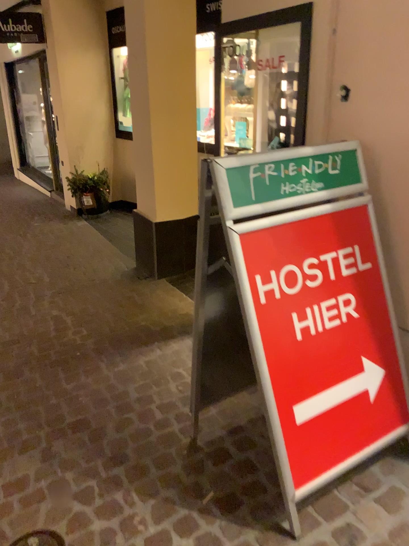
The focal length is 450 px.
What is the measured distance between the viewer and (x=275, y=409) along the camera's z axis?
135 centimetres

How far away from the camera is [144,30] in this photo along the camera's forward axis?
10.1 ft

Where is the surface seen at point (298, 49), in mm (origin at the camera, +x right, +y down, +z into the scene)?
(394, -906, 1877)

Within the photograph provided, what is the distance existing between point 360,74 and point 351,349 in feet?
3.19

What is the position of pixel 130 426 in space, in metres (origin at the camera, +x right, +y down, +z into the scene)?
(-0.33, 0.71, 2.02)

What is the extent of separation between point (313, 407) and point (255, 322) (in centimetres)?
35

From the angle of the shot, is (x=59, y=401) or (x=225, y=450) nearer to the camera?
(x=225, y=450)

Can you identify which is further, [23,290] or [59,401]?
[23,290]

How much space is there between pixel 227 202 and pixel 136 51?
7.74ft

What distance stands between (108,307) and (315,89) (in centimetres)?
215

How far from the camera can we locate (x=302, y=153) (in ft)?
4.78

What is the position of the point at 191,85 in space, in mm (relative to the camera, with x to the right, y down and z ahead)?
(-89, -1364, 3389)

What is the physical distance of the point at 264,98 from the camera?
6.99 ft

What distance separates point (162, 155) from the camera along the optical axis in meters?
3.41

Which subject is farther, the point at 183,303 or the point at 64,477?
the point at 183,303

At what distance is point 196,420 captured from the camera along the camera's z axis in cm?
203

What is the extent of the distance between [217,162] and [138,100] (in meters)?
2.25

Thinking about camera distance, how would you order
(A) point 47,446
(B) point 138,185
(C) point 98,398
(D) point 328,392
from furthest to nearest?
(B) point 138,185 > (C) point 98,398 > (A) point 47,446 > (D) point 328,392

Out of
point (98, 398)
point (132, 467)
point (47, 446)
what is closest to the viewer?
point (132, 467)

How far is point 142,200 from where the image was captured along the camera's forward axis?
3527 millimetres

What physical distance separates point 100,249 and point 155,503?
11.2 ft

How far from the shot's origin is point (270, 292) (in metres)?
1.36

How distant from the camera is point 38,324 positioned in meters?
3.12
